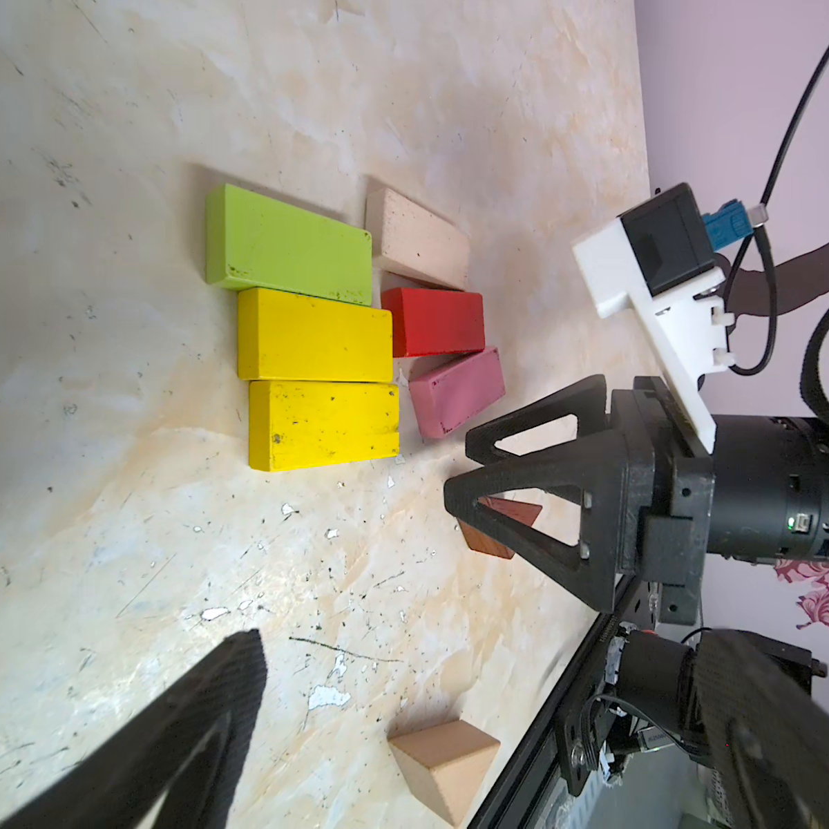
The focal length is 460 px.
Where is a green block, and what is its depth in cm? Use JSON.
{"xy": [274, 246], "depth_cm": 16.2}
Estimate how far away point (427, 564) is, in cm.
24.2
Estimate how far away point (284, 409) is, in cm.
16.4
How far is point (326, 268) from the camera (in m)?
0.178
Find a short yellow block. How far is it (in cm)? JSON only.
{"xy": [316, 424], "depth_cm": 17.4}
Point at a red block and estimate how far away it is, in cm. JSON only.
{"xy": [436, 318], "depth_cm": 22.8}
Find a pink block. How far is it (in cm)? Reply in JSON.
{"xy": [459, 389], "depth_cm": 24.1}
